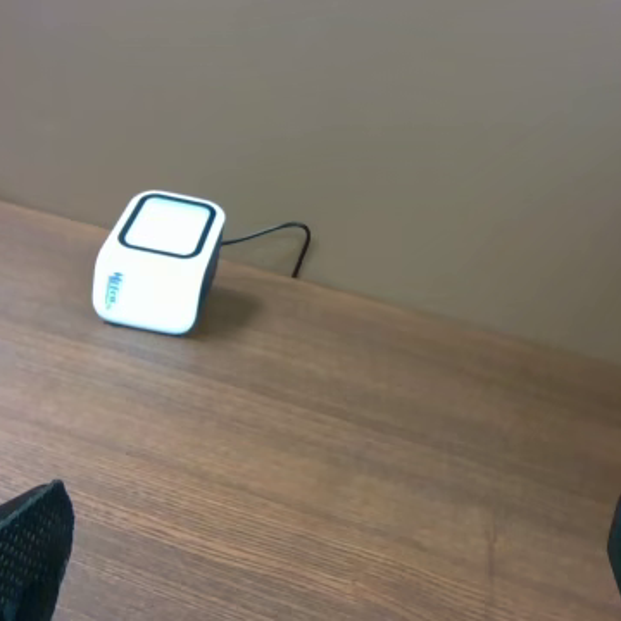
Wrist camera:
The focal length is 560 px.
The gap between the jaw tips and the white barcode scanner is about 41.5 cm.
